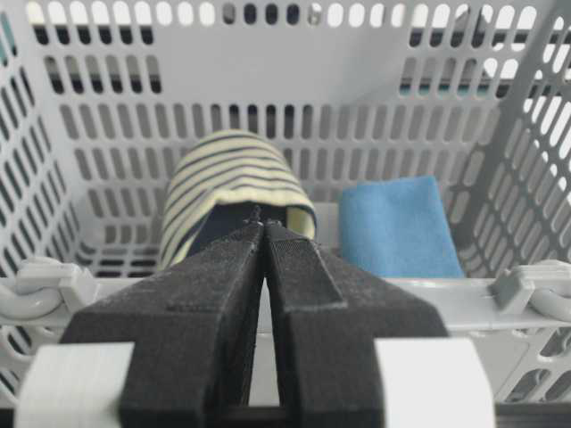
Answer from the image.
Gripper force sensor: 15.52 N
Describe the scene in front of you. I'm looking into a light grey plastic crate with slotted walls. Inside are a cream and dark striped fabric item on the left and a blue cloth on the right. My dark gripper fingers are in the foreground, in front of the crate's near edge.
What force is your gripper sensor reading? My gripper force sensor reads 15.52 N.
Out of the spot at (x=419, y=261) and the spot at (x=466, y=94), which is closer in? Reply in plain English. The spot at (x=419, y=261) sits closer.
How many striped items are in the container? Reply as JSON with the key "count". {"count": 1}
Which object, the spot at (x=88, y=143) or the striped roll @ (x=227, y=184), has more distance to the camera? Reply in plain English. That's the spot at (x=88, y=143).
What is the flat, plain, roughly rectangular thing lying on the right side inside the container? A folded blue cloth
